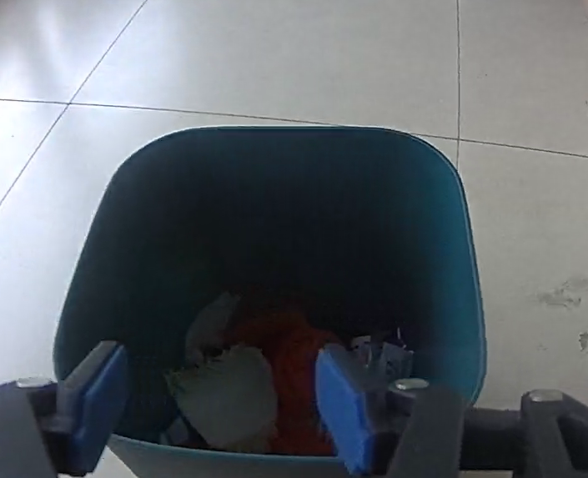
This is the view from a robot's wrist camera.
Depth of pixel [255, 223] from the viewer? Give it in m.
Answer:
about 0.460 meters
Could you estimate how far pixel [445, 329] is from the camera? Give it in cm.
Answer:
about 38.9 centimeters
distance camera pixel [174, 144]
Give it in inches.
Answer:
about 15.6 inches
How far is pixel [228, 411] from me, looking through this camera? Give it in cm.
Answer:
about 49.1 centimeters
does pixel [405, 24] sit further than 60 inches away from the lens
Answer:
nope
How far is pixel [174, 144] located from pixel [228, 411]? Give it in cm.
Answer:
about 22.5 centimeters
